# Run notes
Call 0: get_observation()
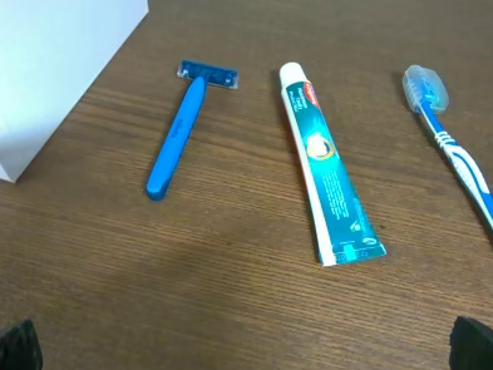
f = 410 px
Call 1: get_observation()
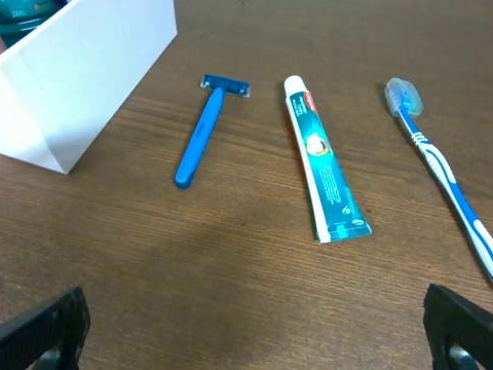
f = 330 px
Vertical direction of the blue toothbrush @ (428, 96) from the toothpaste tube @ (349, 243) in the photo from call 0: up
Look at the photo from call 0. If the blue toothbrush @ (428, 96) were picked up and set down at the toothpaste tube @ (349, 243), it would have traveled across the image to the left.
